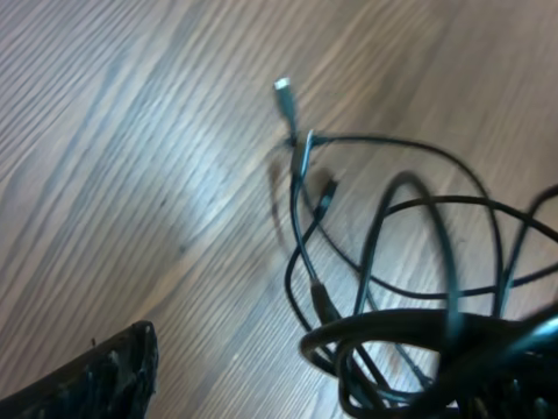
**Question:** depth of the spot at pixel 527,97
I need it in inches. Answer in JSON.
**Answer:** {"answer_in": 15.0}

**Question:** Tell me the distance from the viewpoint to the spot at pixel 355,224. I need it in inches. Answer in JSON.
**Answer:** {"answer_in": 13.0}

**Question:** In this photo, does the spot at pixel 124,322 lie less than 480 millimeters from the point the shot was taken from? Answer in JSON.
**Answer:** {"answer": true}

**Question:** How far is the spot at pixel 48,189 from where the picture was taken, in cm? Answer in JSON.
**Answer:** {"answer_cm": 27.3}

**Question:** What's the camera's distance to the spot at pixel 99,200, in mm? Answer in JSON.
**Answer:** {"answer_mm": 281}

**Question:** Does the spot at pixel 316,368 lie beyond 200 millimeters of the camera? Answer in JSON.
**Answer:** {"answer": true}

